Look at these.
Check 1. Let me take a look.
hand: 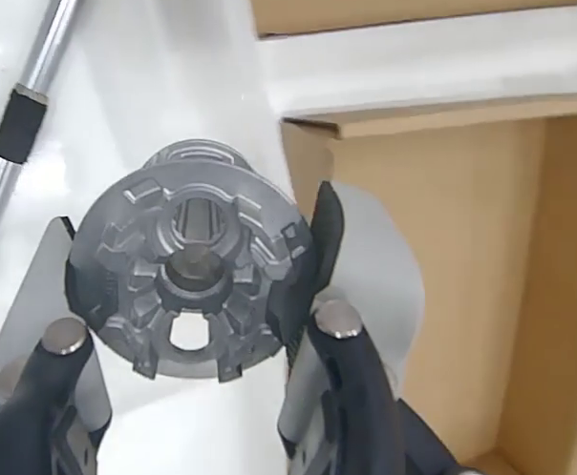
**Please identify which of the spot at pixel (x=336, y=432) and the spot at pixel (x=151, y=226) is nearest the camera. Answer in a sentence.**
The spot at pixel (x=336, y=432) is the nearer one.

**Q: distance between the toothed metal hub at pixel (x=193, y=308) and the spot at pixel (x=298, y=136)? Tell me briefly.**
Close to 15.3 centimetres.

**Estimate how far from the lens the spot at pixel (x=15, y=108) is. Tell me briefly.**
Roughly 20.5 centimetres.

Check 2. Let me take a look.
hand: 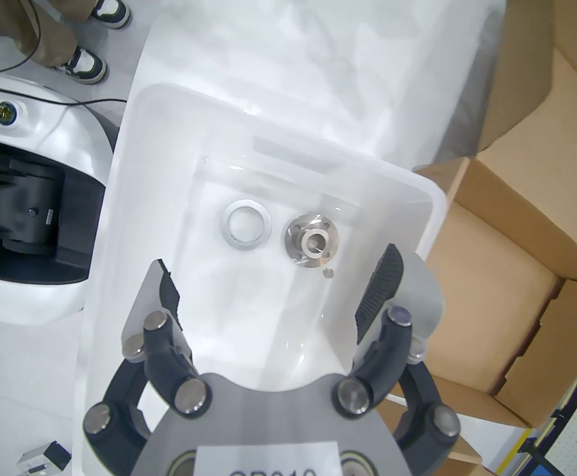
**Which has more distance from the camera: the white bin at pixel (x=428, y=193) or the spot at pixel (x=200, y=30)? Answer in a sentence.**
The farther one is the spot at pixel (x=200, y=30).

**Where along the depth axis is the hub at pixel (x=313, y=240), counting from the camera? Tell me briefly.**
21.9 centimetres.

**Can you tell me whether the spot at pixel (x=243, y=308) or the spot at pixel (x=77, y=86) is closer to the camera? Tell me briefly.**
The spot at pixel (x=243, y=308).

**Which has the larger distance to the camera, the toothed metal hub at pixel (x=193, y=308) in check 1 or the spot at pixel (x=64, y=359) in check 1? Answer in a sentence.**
The toothed metal hub at pixel (x=193, y=308) in check 1, it's more distant.

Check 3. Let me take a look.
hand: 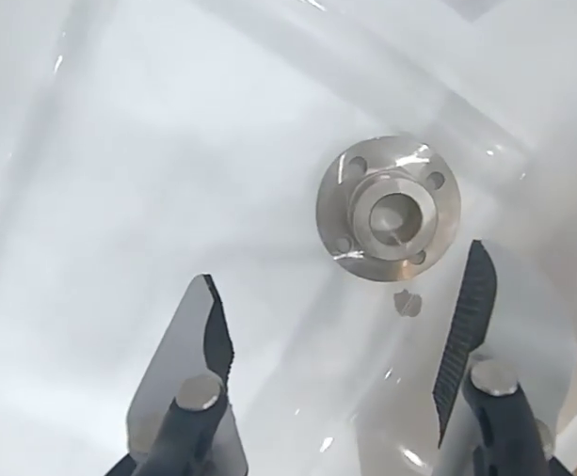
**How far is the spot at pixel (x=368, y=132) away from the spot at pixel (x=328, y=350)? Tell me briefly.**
Straight line: 9.9 centimetres.

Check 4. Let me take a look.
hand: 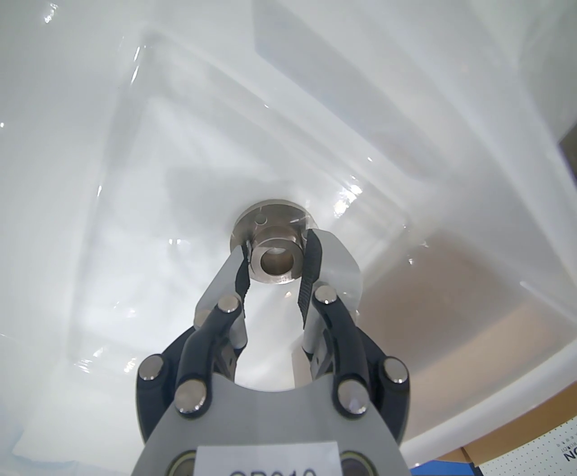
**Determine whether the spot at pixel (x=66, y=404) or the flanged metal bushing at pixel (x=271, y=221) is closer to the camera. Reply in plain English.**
The flanged metal bushing at pixel (x=271, y=221), by the look of it.

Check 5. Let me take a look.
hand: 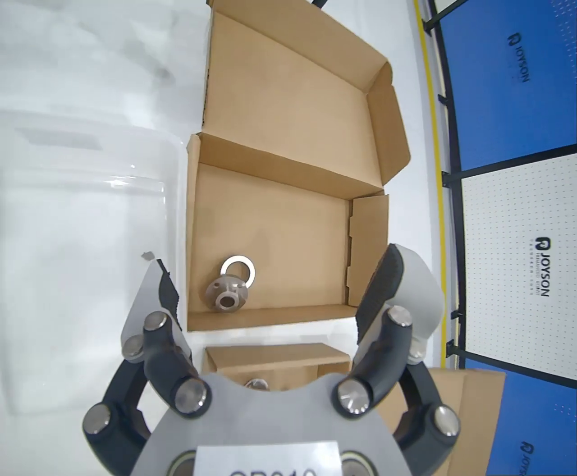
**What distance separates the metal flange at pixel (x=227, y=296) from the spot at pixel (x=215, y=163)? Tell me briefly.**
Roughly 18.2 centimetres in a straight line.

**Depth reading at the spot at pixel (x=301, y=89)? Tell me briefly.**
Estimated at 33.1 centimetres.

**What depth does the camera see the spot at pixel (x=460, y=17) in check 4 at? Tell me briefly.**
Roughly 9.2 centimetres.

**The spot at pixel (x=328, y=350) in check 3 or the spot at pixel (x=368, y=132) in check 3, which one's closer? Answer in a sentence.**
The spot at pixel (x=368, y=132) in check 3 is nearer the lens.

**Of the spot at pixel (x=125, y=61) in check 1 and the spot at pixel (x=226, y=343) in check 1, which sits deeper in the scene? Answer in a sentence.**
The spot at pixel (x=125, y=61) in check 1 is farther.

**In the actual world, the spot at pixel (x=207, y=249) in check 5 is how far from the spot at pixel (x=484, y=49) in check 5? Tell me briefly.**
About 176.5 centimetres apart.

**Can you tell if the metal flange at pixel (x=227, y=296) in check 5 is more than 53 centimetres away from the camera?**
nope

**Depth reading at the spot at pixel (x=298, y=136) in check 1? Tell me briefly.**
Around 24.4 centimetres.

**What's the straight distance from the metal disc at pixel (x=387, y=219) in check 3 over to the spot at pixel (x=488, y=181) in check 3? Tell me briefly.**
Around 4.8 centimetres.

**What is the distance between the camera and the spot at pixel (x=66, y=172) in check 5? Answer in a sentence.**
I'd say 22.5 centimetres.

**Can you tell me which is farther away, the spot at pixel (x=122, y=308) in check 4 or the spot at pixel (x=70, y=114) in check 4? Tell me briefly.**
Looks like the spot at pixel (x=122, y=308) in check 4.

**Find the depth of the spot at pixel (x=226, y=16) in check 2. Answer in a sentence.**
I'd say 19.2 centimetres.

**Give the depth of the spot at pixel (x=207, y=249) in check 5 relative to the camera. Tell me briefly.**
Maybe 29.4 centimetres.

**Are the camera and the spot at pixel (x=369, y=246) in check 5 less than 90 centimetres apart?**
yep

